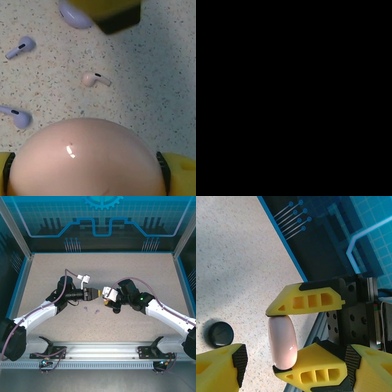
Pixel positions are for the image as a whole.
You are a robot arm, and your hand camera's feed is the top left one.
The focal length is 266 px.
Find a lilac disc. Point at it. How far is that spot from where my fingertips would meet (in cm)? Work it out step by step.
Where the fingertips would meet: at (87, 168), depth ≈ 9.3 cm
Lilac disc: at (72, 15), depth ≈ 30.4 cm
Forward = object depth − fingertip depth = 30.4 − 9.3 = 21.1 cm
Right of the fingertips ≈ -1.4 cm
Down from the fingertips ≈ -9.8 cm
Distance = √(forward² + right² + down²) = √(21.1² + (-1.4)² + (-9.8)²) = 23.3 cm
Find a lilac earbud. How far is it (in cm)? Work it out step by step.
Location: (16, 117)
Edge pixels: (7, 105), (29, 125)
Size in the image = √((29 − 7)² + (125 − 105)²) = 30 px
True size ≈ 2.9 cm
Distance = focal length × true size ÷ size in the image = 266 × 2.9 ÷ 30 = 25.7 cm
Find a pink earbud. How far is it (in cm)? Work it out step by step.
Location: (96, 79)
Edge pixels: (82, 79), (109, 79)
Size in the image = 109 − 82 = 27 px
True size ≈ 3.0 cm
Distance = focal length × true size ÷ size in the image = 266 × 3.0 ÷ 27 = 29.6 cm
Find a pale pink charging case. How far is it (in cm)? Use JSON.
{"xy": [86, 165], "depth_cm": 6.9}
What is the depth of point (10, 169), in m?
0.078
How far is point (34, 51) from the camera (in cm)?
29.2
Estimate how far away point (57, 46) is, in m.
0.302
